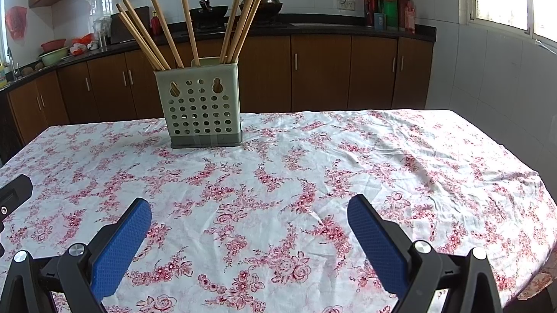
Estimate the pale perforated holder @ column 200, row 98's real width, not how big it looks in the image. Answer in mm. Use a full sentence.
The width of the pale perforated holder @ column 200, row 98 is 130 millimeters.
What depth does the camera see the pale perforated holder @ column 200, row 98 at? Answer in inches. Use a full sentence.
From the viewpoint of this photo, the pale perforated holder @ column 200, row 98 is 14.5 inches away.
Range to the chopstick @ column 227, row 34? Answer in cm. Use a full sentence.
The distance from the camera to the chopstick @ column 227, row 34 is 30.8 centimeters.
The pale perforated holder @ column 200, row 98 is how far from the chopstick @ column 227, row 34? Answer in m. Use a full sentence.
The estimated distance from the pale perforated holder @ column 200, row 98 to the chopstick @ column 227, row 34 is 0.112 meters.
